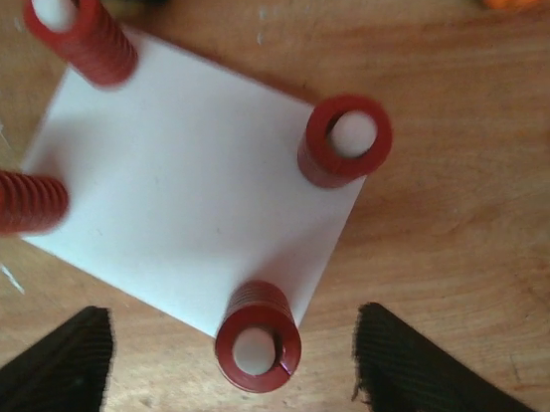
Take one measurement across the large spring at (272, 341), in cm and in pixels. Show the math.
True size ≈ 2.8 cm
Edge pixels: (221, 323), (300, 352)
Size in the image = √((300 − 221)² + (352 − 323)²) = 84 px
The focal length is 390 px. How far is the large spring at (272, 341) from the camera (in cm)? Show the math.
Distance from the camera = focal length × true size ÷ size in the image = 390 × 2.8 ÷ 84 = 13.0 cm
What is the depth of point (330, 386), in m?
0.191
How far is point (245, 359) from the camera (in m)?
0.126
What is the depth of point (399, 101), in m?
0.199
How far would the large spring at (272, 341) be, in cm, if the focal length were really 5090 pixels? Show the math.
Distance from the camera = focal length × true size ÷ size in the image = 5090 × 2.8 ÷ 84 = 169.7 cm
